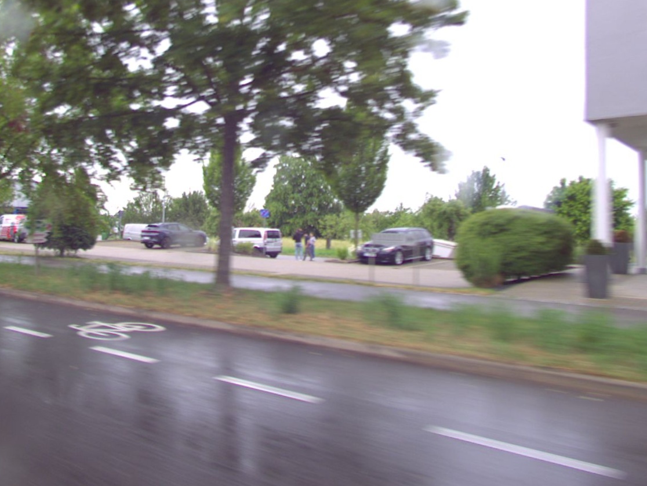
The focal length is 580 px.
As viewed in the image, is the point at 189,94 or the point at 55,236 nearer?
the point at 189,94

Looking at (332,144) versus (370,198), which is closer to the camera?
(332,144)

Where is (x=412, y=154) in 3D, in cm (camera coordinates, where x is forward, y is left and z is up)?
(1017, -150, 149)

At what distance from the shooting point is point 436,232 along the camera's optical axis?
37.8 meters

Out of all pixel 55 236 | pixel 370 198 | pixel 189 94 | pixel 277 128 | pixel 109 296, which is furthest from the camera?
pixel 370 198

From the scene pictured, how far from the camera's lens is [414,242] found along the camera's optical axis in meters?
12.6

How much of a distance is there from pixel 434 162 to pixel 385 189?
56.1 feet

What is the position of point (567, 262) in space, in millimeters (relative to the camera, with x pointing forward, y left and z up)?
(14511, -5635, -404)

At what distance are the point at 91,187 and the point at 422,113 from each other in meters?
7.52

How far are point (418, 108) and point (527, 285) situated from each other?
4.82 m

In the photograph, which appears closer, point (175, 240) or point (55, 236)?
point (55, 236)

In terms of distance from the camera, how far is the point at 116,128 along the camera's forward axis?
9.51 meters

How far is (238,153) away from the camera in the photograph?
11.6 meters

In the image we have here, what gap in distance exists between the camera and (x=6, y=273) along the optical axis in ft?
44.3

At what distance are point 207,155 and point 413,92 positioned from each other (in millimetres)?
4586

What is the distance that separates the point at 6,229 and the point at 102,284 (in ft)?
106

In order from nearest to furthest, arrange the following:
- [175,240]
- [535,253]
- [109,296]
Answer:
[109,296] → [535,253] → [175,240]

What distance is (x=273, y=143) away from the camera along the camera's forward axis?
1107 cm

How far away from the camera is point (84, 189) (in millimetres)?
14100

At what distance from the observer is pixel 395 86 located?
10.3 meters

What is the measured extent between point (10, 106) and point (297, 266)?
14.0 m

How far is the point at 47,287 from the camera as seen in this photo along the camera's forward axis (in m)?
10.5

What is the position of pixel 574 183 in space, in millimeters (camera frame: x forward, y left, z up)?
(46293, -18690, 4466)
